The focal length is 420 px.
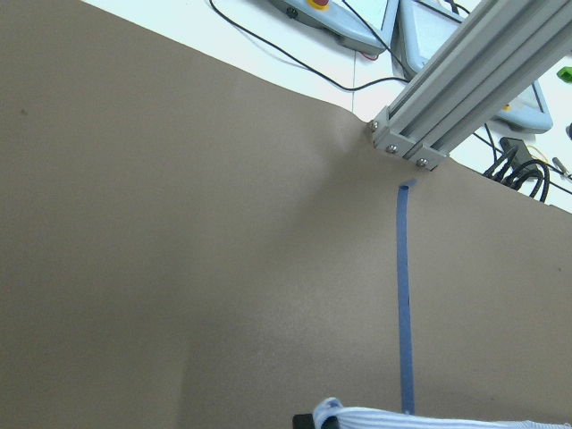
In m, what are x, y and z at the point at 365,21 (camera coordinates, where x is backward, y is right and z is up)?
(-0.616, 0.118, 0.289)

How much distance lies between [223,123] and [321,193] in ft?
0.30

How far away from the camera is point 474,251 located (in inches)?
14.13

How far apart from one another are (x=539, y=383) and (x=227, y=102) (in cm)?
32.4

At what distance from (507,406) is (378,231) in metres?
0.15

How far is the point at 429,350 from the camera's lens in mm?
289

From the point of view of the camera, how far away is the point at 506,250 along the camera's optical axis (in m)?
0.38

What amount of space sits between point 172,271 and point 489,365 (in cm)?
23.8

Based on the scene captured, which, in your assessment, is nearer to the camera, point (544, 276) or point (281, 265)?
point (281, 265)

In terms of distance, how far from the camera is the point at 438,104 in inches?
12.69

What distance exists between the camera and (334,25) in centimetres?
59.4

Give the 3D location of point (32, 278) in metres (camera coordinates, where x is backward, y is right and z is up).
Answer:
(-0.211, -0.129, -0.031)

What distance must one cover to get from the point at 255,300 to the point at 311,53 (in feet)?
1.44

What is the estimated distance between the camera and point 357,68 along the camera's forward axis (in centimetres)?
61.1

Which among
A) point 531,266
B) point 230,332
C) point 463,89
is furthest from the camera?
point 531,266

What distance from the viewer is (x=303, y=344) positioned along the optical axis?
0.25 metres

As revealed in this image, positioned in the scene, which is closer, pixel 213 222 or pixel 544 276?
pixel 213 222

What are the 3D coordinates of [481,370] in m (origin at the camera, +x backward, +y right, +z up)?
(-0.300, 0.141, -0.111)

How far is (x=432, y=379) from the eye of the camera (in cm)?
27.9

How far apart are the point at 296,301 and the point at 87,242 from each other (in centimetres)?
12.8

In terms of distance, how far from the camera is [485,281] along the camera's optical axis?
0.35 meters

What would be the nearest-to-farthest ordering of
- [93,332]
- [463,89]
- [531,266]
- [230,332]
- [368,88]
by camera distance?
[93,332], [230,332], [463,89], [531,266], [368,88]

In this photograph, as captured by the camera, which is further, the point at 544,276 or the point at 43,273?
the point at 544,276
